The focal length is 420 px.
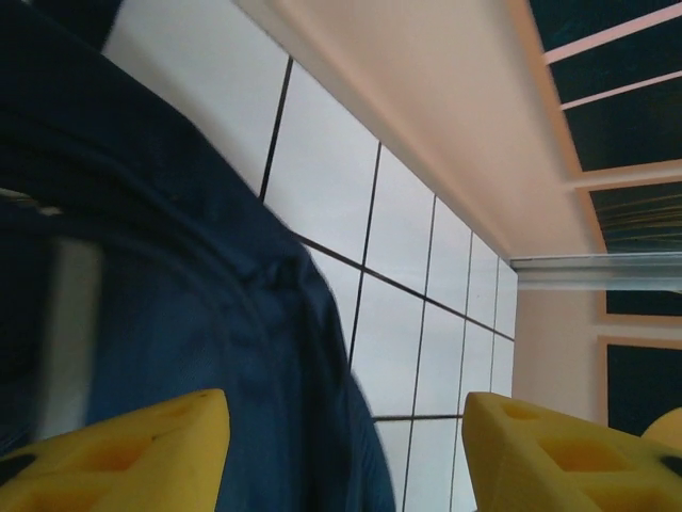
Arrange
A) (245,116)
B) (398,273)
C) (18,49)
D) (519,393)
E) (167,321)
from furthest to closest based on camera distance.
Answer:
(519,393) → (398,273) → (245,116) → (167,321) → (18,49)

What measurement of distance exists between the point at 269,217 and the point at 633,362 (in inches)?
22.88

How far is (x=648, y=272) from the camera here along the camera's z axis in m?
0.56

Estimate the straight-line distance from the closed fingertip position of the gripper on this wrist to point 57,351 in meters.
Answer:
0.11

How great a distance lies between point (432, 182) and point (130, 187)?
277mm

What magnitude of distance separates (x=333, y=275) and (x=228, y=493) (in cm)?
13.0

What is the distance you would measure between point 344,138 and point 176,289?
15.6 cm

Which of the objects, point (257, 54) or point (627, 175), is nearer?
point (257, 54)

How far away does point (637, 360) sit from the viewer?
56.1 centimetres

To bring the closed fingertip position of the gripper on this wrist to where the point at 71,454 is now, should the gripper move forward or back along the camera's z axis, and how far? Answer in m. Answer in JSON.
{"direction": "back", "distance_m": 0.030}

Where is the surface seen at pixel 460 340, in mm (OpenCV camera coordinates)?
(125, 84, 432)

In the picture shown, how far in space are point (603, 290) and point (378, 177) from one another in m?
0.47

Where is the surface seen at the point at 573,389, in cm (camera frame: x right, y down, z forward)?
(33.1, 18.5, 58.9)

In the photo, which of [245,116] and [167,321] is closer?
[167,321]

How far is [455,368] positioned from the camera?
42.0cm

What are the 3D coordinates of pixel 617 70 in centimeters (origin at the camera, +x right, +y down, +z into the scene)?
(17.8, -11.9, 26.6)

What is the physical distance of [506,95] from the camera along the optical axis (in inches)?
11.72

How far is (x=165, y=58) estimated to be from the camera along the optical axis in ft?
0.58

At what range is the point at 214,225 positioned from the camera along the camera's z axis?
18.6cm

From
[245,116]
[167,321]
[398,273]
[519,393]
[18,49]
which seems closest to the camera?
[18,49]

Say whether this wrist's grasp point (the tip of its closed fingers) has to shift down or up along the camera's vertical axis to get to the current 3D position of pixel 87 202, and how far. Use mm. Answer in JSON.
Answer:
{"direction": "up", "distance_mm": 54}

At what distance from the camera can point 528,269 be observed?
64.8 cm

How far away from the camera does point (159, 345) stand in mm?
170

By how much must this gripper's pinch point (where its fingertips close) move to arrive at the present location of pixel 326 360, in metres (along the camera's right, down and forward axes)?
(-0.008, 0.023, 0.146)

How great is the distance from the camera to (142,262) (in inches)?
6.52

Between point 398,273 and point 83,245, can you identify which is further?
point 398,273

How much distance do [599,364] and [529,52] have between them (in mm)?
490
